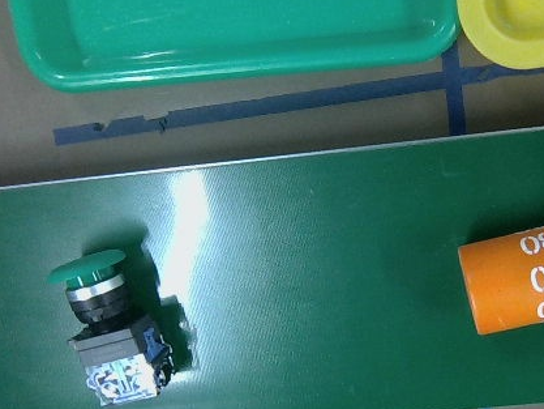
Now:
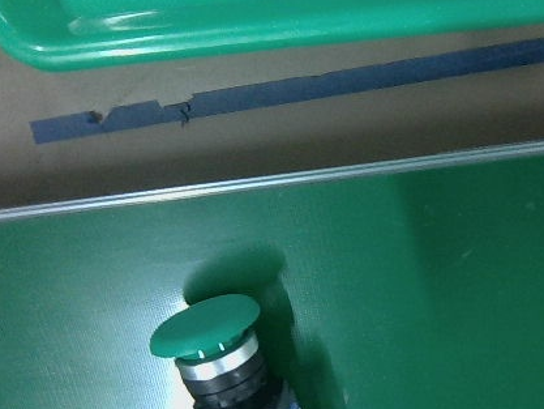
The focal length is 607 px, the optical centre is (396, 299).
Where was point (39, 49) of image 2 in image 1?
[61, 77]
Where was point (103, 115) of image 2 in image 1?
[105, 125]
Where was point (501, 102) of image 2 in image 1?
[388, 120]
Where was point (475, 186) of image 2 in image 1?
[343, 170]
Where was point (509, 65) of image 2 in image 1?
[392, 94]
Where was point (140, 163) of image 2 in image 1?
[129, 161]
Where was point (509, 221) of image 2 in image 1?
[368, 195]
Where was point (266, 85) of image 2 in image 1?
[220, 106]
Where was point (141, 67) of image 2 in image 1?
[132, 92]
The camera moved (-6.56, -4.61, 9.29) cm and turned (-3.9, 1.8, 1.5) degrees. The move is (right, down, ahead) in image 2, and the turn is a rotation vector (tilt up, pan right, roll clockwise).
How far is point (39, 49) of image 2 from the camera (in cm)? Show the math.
In image 1: (61, 77)
Lens distortion: small
With the camera's turn undone = (61, 77) rotated by (3.9, -1.8, -1.5) degrees = (19, 34)
Disparity in x = 19 − 39 = -20 px
Pixels from centre = 19 − 396 = -377 px
Depth = (focal length × move right − pixels from centre × move ahead) ÷ disparity = (607 × (-6.56) − (-377) × 9.29) ÷ (-20) = (-3981.92 − (-3502.33)) ÷ (-20) = -479.59 ÷ (-20) = 24.0 cm
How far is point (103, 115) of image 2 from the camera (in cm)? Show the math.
In image 1: (105, 125)
Lens distortion: small
With the camera's turn undone = (105, 125) rotated by (3.9, -1.8, -1.5) degrees = (69, 84)
Disparity in x = 69 − 103 = -34 px
Pixels from centre = 69 − 396 = -327 px
Depth = (focal length × move right − pixels from centre × move ahead) ÷ disparity = (607 × (-6.56) − (-327) × 9.29) ÷ (-34) = (-3981.92 − (-3037.83)) ÷ (-34) = -944.09 ÷ (-34) = 27.8 cm
